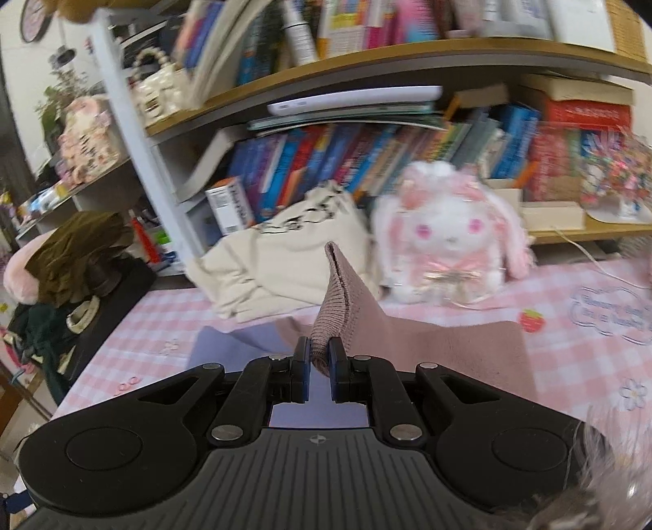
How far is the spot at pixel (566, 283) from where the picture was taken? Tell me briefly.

Around 13.1 inches.

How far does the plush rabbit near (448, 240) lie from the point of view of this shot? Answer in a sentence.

Its depth is about 12.8 inches.

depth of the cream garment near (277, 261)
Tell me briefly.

Depth: 19.0 inches.

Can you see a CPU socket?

no

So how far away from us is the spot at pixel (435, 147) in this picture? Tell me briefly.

About 16.6 inches.

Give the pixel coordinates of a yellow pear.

I can't tell, because I don't see any yellow pear.

